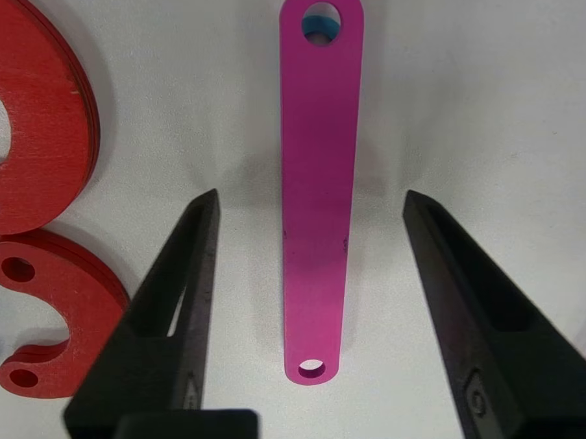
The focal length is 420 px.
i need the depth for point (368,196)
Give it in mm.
approx. 131 millimeters
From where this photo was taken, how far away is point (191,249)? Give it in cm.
approx. 9.5 centimeters
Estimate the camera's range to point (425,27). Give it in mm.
approx. 109 millimeters
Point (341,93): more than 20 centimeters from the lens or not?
no
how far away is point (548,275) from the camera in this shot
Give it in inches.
approx. 5.9 inches
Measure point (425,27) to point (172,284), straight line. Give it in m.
approx. 0.089 meters
